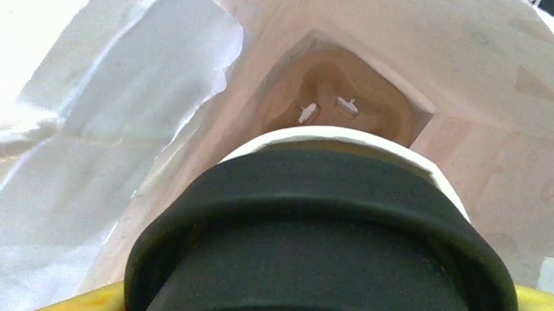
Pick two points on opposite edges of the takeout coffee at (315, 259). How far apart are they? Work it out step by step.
Physical size ≈ 6.9 cm
Edges: (129, 259), (500, 259)
Size in pixels = 500 - 129 = 371 px
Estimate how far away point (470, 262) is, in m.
0.070
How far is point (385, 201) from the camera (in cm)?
6.6
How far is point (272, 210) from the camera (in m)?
0.066
